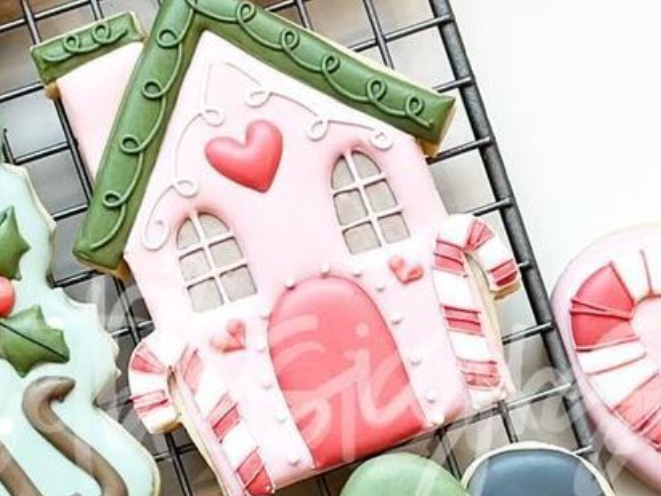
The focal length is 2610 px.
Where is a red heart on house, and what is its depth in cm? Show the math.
Position in the image: (249, 156)
Edges: (209, 162), (281, 150)
Apparent size = √((281 − 209)² + (162 − 150)²) = 73 px
True size ≈ 1.4 cm
Depth = focal length × true size / apparent size = 2610 × 1.4 / 73 = 50.1 cm
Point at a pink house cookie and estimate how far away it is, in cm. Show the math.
Position in the image: (279, 236)
Edges: (130, 20), (405, 439)
Apparent size = √((405 − 130)² + (439 − 20)²) = 501 px
True size ≈ 9.2 cm
Depth = focal length × true size / apparent size = 2610 × 9.2 / 501 = 47.9 cm
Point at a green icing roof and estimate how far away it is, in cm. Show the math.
Position in the image: (170, 76)
Edges: (113, 130), (450, 98)
Apparent size = √((450 − 113)² + (130 − 98)²) = 339 px
True size ≈ 6.3 cm
Depth = focal length × true size / apparent size = 2610 × 6.3 / 339 = 48.5 cm
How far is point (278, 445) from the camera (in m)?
0.48
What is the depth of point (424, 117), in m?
0.48
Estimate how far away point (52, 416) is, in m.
0.48
